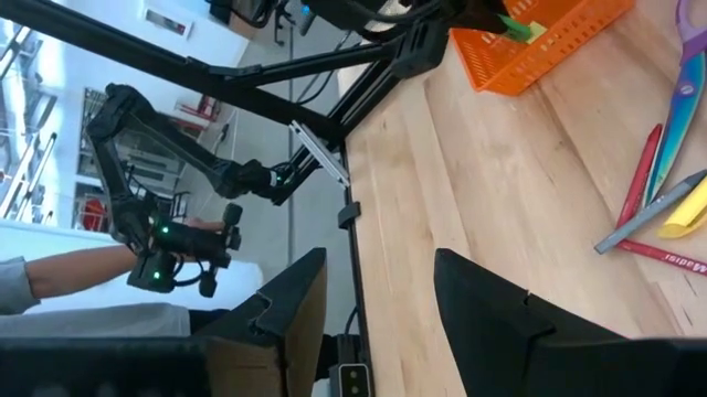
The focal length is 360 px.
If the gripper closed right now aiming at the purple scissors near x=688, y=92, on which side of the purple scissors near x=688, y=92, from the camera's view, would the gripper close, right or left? Left
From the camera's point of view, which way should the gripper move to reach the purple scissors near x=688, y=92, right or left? Right
